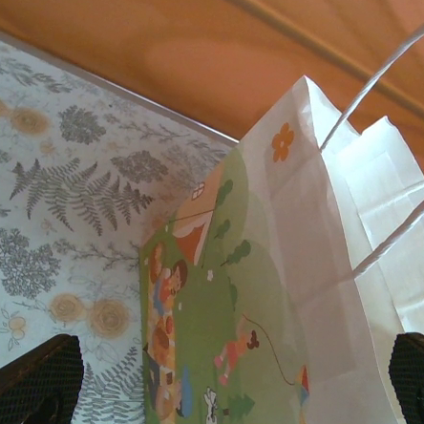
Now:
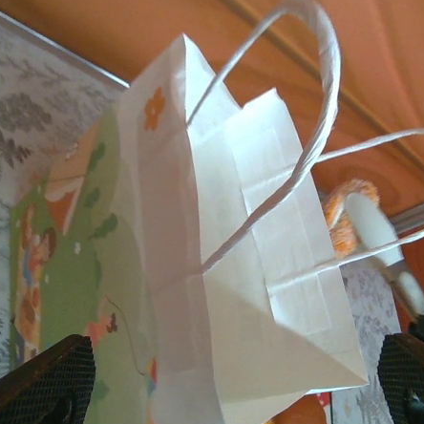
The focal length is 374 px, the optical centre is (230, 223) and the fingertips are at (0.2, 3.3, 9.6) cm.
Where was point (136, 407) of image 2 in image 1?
[286, 417]
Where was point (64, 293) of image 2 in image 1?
[198, 318]
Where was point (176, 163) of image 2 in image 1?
[311, 185]
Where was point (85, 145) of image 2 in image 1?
[211, 184]
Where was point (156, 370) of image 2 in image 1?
[307, 378]
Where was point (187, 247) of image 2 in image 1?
[333, 257]
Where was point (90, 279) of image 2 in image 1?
[225, 302]
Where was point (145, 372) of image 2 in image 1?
[295, 382]
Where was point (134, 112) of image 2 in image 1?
[260, 148]
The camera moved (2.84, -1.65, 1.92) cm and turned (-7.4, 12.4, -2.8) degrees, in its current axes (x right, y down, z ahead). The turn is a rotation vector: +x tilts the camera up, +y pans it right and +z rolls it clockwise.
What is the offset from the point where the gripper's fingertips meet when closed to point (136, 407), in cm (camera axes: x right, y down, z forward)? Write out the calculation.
In image 1: (286, 417)
Lens distortion: small
With the camera's turn undone = (286, 417) rotated by (7.4, -12.4, 2.8) degrees = (196, 359)
Shift in x = 196 - 136 = 60 px
Pixels from centre = 196 - 230 = -34 px
Depth = (focal length * move right - pixels from centre * move ahead) / shift = (374 * 2.84 - (-34) * 1.92) / 60 = (1062.16 - (-65.28)) / 60 = 1127.44 / 60 = 18.8 cm
Right of the camera = (x - centre x) * depth / focal length = (136 - 230) * 18.8 / 374 = -4.7 cm
Down from the camera = (y - centre y) * depth / focal length = (407 - 223) * 18.8 / 374 = 9.2 cm
From the fingertips = (right, down, depth) - fingertips = (-4.7, 9.2, 18.8) - (0.2, 3.3, 9.6) = (-4.9, 5.9, 9.2) cm
Would closing now pinch that exact spot? no
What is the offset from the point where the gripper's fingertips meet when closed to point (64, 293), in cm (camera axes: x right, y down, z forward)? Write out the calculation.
In image 1: (198, 318)
Lens distortion: small
With the camera's turn undone = (198, 318) rotated by (7.4, -12.4, 2.8) degrees = (112, 267)
Shift in x = 112 - 64 = 48 px
Pixels from centre = 112 - 230 = -118 px
Depth = (focal length * move right - pixels from centre * move ahead) / shift = (374 * 2.84 - (-118) * 1.92) / 48 = (1062.16 - (-226.56)) / 48 = 1288.72 / 48 = 26.8 cm
Right of the camera = (x - centre x) * depth / focal length = (64 - 230) * 26.8 / 374 = -11.9 cm
Down from the camera = (y - centre y) * depth / focal length = (293 - 223) * 26.8 / 374 = 5.0 cm
From the fingertips = (right, down, depth) - fingertips = (-11.9, 5.0, 26.8) - (0.2, 3.3, 9.6) = (-12.1, 1.7, 17.2) cm
Would closing now pinch that exact spot? no
